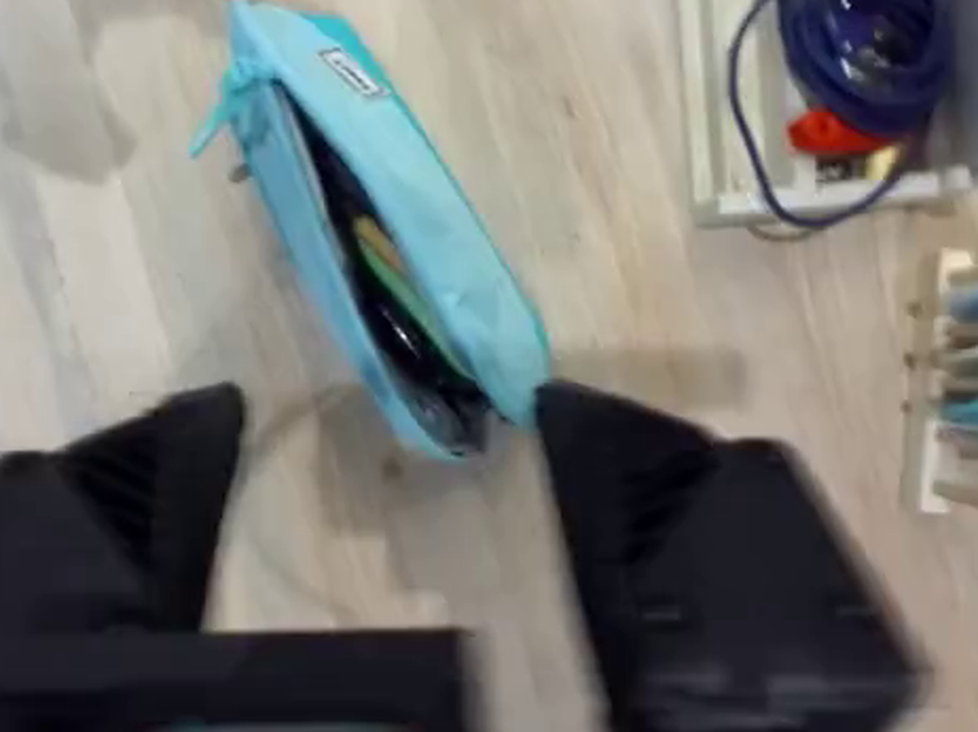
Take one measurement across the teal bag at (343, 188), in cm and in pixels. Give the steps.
Real size ≈ 20.1 cm
Edges: (230, 32), (511, 419)
Apparent size = √((511 - 230)² + (419 - 32)²) = 478 px
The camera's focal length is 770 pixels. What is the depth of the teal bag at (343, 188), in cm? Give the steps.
Distance from the camera = focal length × real size / apparent size = 770 × 20.1 / 478 = 32.4 cm
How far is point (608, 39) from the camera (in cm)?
39.4
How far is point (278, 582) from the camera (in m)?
0.41
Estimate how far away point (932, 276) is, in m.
0.37
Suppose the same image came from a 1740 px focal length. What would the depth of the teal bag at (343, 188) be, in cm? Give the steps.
Distance from the camera = focal length × real size / apparent size = 1740 × 20.1 / 478 = 73.2 cm
